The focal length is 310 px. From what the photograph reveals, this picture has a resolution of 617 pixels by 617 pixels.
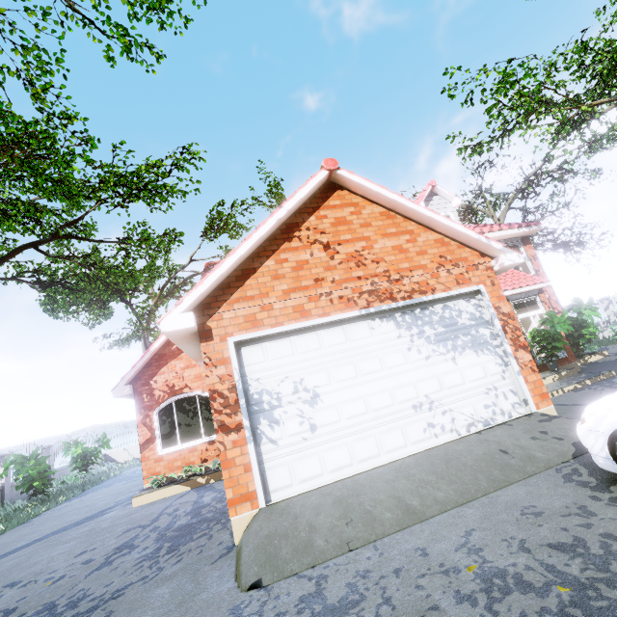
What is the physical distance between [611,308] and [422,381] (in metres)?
20.6

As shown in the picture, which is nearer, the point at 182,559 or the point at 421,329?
the point at 182,559

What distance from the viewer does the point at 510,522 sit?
123 inches

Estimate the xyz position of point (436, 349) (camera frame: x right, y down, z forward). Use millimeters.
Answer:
(2418, 776, 5840)

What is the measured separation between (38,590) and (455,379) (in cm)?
739

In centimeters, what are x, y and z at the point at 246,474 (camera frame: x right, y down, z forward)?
(-92, 245, 455)

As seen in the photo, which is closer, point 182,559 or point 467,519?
point 467,519

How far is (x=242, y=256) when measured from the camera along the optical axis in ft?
17.6

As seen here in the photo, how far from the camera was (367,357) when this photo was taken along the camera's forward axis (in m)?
5.55

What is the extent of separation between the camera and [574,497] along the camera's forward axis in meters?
3.25

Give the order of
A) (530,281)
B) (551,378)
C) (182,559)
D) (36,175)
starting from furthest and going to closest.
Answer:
(36,175)
(530,281)
(551,378)
(182,559)

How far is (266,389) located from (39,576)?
4.85 m

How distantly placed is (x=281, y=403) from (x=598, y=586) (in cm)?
381

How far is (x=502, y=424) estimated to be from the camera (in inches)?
214

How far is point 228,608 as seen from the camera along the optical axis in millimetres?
2949

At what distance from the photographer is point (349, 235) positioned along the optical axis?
6.11 meters

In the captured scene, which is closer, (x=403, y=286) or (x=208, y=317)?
(x=208, y=317)

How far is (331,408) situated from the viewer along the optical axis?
516 centimetres

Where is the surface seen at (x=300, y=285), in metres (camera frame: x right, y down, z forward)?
(-0.15, -0.41, 5.60)

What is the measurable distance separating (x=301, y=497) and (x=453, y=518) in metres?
2.04

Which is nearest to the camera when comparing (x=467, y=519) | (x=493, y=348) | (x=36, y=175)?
(x=467, y=519)

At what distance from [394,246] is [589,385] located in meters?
7.02

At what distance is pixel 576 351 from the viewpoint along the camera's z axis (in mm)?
12750
